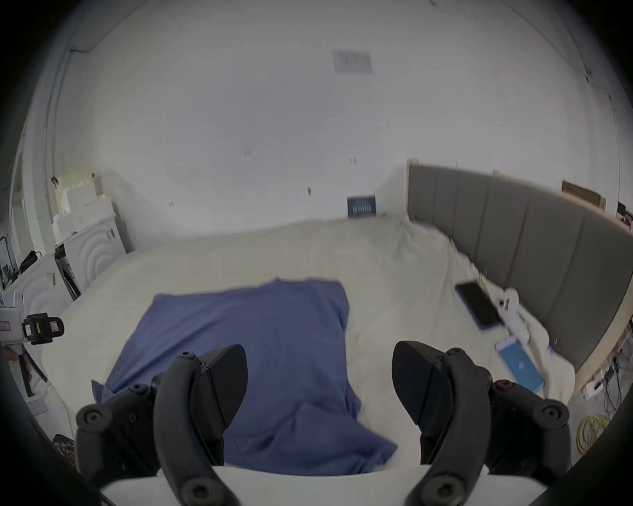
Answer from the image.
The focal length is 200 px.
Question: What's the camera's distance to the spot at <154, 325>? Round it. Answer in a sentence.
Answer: That's 44 cm.

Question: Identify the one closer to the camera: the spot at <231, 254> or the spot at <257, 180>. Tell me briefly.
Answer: Looks like the spot at <231, 254>.

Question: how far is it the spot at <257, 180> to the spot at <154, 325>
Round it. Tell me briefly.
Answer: Somewhere around 94 cm.

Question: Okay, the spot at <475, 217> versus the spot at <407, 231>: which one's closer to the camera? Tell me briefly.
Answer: The spot at <475, 217>, by the look of it.

